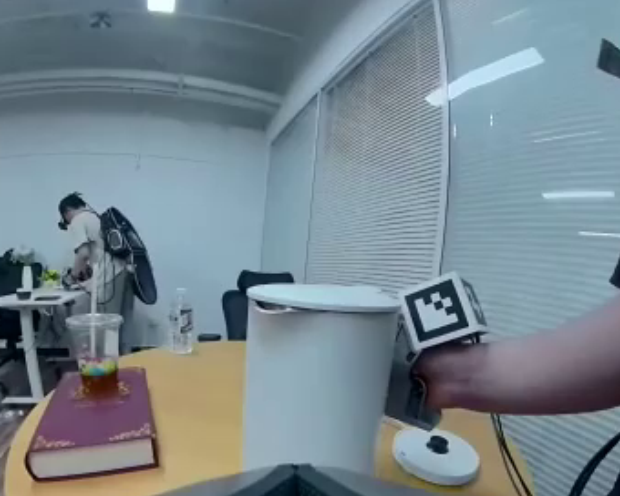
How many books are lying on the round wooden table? One
Pixel [279, 194] is further than the white base disc @ [440, 454] by how much? No need to be exact. Reply in plain English. Roughly 2.3 meters farther from the camera.
Can you estimate how far pixel [279, 194] is from pixel [154, 416]? No need to be exact. Reply in plain English. Approximately 2.4 meters.
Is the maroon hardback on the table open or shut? Shut
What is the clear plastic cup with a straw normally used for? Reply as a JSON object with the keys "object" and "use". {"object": "clear plastic cup with a straw", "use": "holding a drink to sip"}
How far is the white base disc @ [440, 454] located from pixel [134, 97]? No need to be exact. Reply in plain English. About 3.9 meters.
